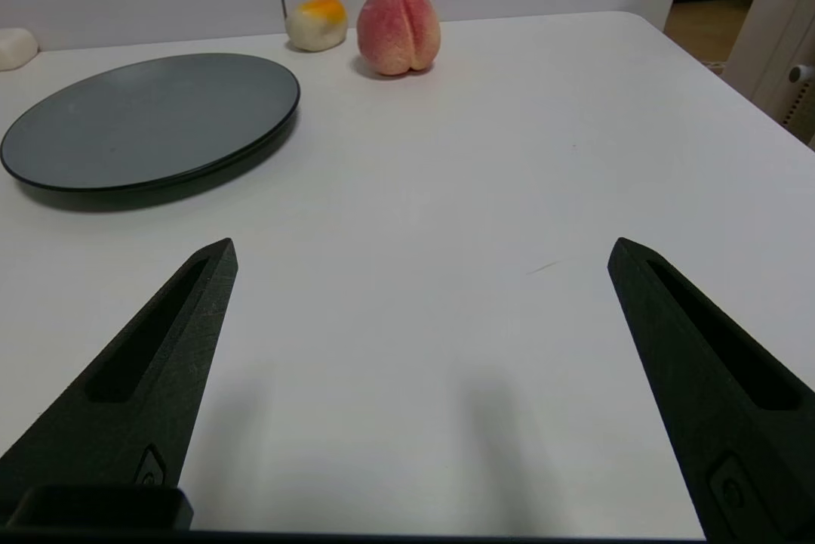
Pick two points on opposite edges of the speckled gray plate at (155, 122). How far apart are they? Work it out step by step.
Actual size ≈ 22.6 cm
Edges: (0, 148), (299, 98)
Size in pixels = √((299 - 0)² + (148 - 98)²) = 303 px
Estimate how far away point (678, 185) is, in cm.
31.9
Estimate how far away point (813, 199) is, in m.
0.301
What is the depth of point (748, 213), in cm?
29.4
